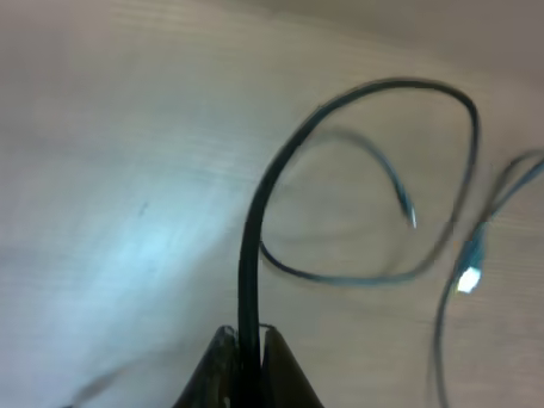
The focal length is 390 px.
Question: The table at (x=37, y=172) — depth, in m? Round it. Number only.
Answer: 0.30

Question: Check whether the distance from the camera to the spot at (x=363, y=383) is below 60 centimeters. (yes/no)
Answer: Yes

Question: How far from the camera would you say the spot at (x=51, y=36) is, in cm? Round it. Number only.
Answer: 32

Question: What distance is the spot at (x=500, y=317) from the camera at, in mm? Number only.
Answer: 365

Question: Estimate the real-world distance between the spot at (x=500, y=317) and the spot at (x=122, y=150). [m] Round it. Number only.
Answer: 0.37

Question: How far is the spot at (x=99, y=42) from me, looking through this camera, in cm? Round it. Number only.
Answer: 32

